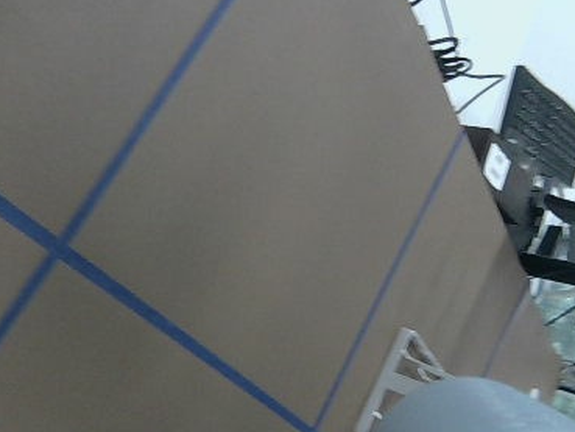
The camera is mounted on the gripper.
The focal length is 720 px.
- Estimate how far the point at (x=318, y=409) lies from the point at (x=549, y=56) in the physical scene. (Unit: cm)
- approximately 89.4 centimetres
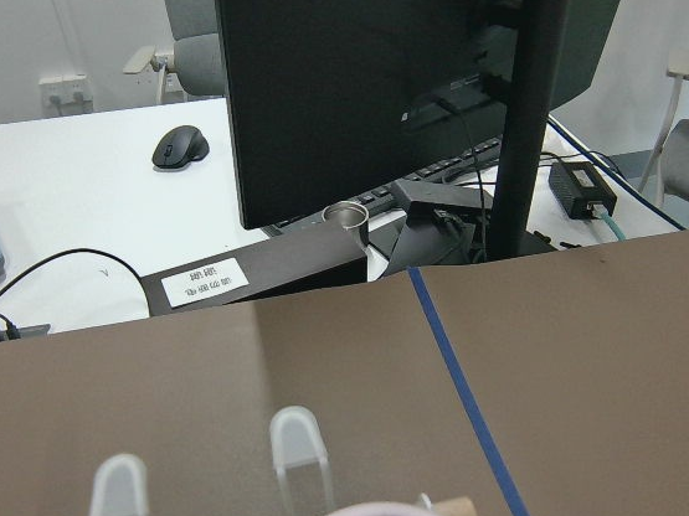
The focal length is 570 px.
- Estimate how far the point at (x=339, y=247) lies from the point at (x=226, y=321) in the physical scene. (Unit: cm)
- approximately 17.9 centimetres
